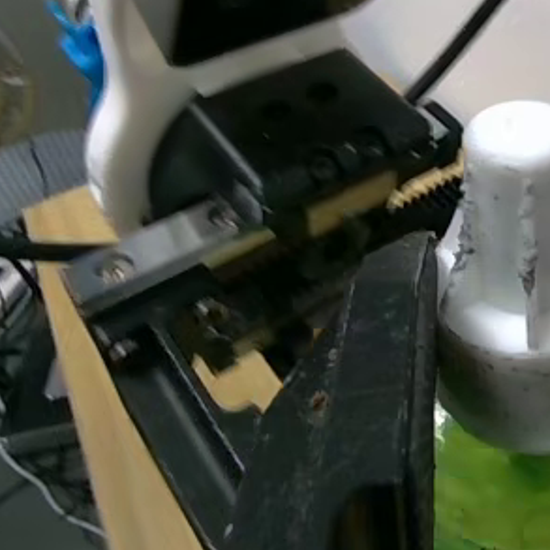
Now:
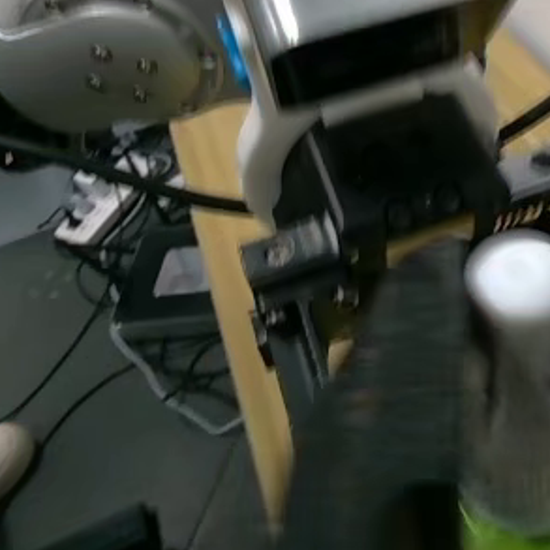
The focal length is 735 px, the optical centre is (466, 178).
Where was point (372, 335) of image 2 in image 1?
on the gripper
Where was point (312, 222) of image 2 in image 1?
moved
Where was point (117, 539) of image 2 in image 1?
out of view
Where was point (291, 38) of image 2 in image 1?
moved
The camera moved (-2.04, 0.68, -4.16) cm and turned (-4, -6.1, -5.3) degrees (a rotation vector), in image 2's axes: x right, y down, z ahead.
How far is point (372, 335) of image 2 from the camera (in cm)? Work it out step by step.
In image 1: it moves with the camera, so can't triangulate
Depth ≈ 7.8 cm
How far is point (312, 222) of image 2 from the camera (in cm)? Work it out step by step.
In image 1: it moved, so can't triangulate
Depth ≈ 15.2 cm
